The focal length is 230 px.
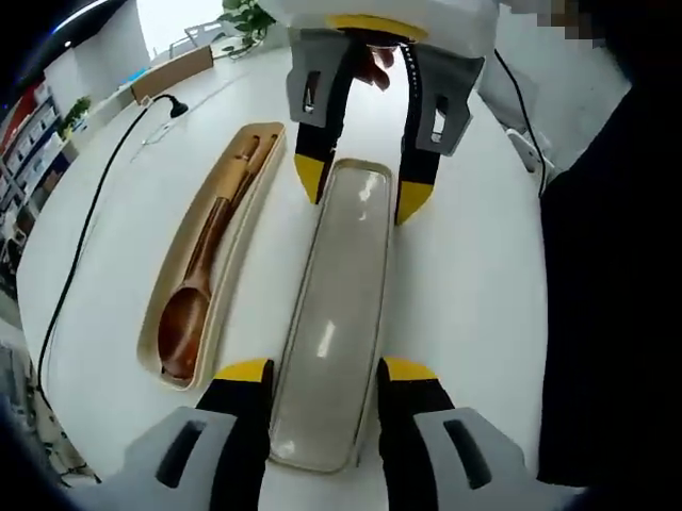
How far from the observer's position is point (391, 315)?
135mm

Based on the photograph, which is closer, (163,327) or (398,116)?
(163,327)

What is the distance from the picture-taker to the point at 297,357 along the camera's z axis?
0.114m

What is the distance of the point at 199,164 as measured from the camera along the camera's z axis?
20.1 cm

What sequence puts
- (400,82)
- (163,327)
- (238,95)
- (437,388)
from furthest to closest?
(400,82)
(238,95)
(163,327)
(437,388)

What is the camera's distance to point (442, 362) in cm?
12.1

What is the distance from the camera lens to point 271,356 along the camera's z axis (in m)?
0.121

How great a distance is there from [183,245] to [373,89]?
365mm

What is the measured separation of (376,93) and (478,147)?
185 millimetres

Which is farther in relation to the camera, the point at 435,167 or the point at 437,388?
the point at 435,167

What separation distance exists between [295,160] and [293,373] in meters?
0.129

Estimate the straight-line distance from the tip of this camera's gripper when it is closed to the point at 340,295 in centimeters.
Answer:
3.0

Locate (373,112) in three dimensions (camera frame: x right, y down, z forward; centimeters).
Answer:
(5.3, -19.7, 25.4)

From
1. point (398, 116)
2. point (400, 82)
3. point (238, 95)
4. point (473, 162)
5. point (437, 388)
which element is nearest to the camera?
point (437, 388)

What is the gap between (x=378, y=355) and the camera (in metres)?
0.115

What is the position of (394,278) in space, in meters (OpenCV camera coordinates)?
(0.040, 0.013, 0.147)

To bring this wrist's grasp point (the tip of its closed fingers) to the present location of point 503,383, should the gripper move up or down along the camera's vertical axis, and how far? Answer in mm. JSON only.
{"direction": "down", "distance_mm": 41}

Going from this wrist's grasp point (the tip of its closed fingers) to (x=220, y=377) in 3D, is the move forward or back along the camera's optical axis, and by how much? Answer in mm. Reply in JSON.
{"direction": "back", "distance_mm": 47}

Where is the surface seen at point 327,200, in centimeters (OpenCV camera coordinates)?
(-0.5, -4.4, 16.8)

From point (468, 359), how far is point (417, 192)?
0.379 ft

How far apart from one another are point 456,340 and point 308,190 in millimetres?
147

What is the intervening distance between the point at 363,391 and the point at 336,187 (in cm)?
14.6

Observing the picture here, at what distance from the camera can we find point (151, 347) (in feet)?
0.358

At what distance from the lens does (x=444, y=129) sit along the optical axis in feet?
0.298

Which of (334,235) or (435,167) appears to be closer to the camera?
(435,167)

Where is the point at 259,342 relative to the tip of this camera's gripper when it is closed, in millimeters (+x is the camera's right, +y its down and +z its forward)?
(-43, 0, 0)

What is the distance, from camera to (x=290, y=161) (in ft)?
0.647
